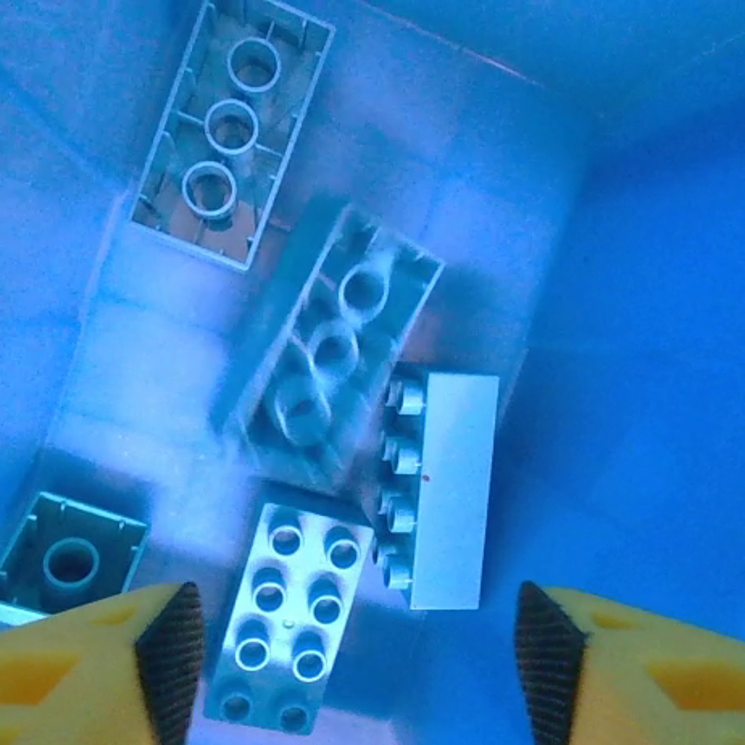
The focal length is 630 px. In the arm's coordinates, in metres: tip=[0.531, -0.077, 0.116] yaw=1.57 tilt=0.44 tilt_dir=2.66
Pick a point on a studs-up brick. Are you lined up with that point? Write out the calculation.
Studs-up brick: pixel (289, 615)
Spot straight below the gripper: (297, 481)
Error right in the picture ~ -0.003 m
Error up in the picture ~ -0.035 m
Picture right, in the arm's axes = (cos(yaw), sin(yaw)) = (cos(1.57), sin(1.57)) = (0.001, 1.000)
Picture up, in the arm's axes = (-sin(yaw), cos(yaw)) = (-1.000, 0.001)
Move = error right * picture right + error up * picture up = -0.003 * (0.001, 1.000) + (-0.035) * (-1.000, 0.001) = (0.035, -0.003) m
New position = tip + move = (0.531, -0.077) + (0.035, -0.003) = (0.566, -0.080) m
Length of the move = sqrt(0.035**2 + (-0.003)**2) = 0.035 m
Lined up (within 0.02 m)? 0.035 >= 0.02, so no
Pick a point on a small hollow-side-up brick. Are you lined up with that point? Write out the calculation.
Small hollow-side-up brick: pixel (70, 558)
Spot straight below the gripper: (297, 481)
Error right in the picture ~ -0.061 m
Error up in the picture ~ -0.017 m
Picture right, in the arm's axes = (cos(yaw), sin(yaw)) = (cos(1.57), sin(1.57)) = (0.001, 1.000)
Picture up, in the arm's axes = (-sin(yaw), cos(yaw)) = (-1.000, 0.001)
Move = error right * picture right + error up * picture up = -0.061 * (0.001, 1.000) + (-0.017) * (-1.000, 0.001) = (0.017, -0.061) m
New position = tip + move = (0.531, -0.077) + (0.017, -0.061) = (0.548, -0.138) m
Length of the move = sqrt(0.017**2 + (-0.061)**2) = 0.063 m
Lined up (within 0.02 m)? 0.063 >= 0.02, so no
